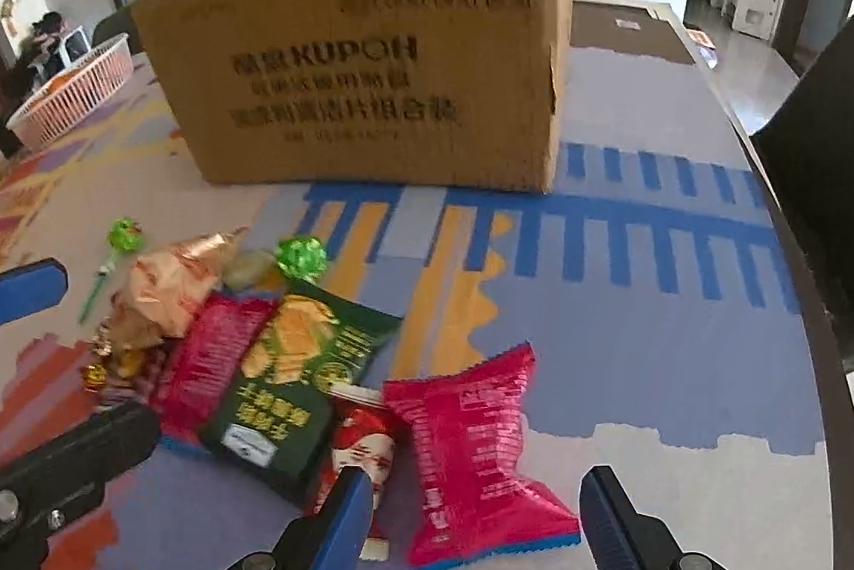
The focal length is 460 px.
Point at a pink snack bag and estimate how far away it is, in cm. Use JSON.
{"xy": [484, 509], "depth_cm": 13.5}
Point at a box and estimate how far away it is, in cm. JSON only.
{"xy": [401, 44], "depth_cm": 16.9}
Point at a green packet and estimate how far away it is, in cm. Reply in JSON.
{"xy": [272, 422], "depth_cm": 16.1}
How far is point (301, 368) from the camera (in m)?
0.173
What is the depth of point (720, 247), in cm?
21.8
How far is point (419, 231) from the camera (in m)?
0.232
